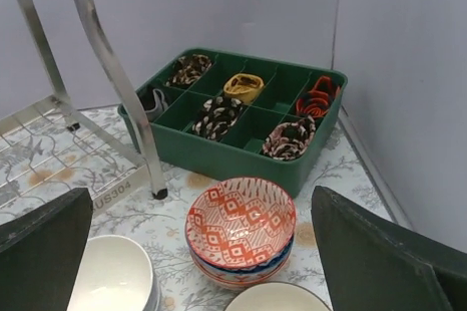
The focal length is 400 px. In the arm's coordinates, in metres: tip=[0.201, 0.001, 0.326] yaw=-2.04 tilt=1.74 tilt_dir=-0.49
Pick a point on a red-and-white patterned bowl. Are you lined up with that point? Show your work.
Red-and-white patterned bowl: pixel (240, 222)
Where the gripper would land if lowered vertically: below the picture
Offset right in the picture ≈ 0.012 m
Offset up in the picture ≈ 0.197 m
Picture right, in the arm's axes = (cos(yaw), sin(yaw)) = (cos(-2.04), sin(-2.04)) = (-0.452, -0.892)
Picture up, in the arm's axes = (-sin(yaw), cos(yaw)) = (0.892, -0.452)
Move = offset right * picture right + offset up * picture up = 0.012 * (-0.452, -0.892) + 0.197 * (0.892, -0.452) = (0.170, -0.100) m
Goal = tip + move = (0.201, 0.001) + (0.170, -0.100) = (0.371, -0.099) m
Distance to move = sqrt(0.170^2 + (-0.100)^2) = 0.197 m
Lined up (within 0.02 m)? 0.197 >= 0.02, so no
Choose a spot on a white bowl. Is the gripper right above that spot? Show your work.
White bowl: pixel (115, 296)
Where the gripper would land if lowered vertically: below the picture
Offset right in the picture ≈ -0.125 m
Offset up in the picture ≈ 0.114 m
Picture right, in the arm's axes = (cos(yaw), sin(yaw)) = (cos(-2.04), sin(-2.04)) = (-0.452, -0.892)
Picture up, in the arm's axes = (-sin(yaw), cos(yaw)) = (0.892, -0.452)
Move = offset right * picture right + offset up * picture up = -0.125 * (-0.452, -0.892) + 0.114 * (0.892, -0.452) = (0.158, 0.060) m
Goal = tip + move = (0.201, 0.001) + (0.158, 0.060) = (0.359, 0.061) m
Distance to move = sqrt(0.158^2 + 0.060^2) = 0.169 m
Lined up (within 0.02 m)? 0.169 >= 0.02, so no
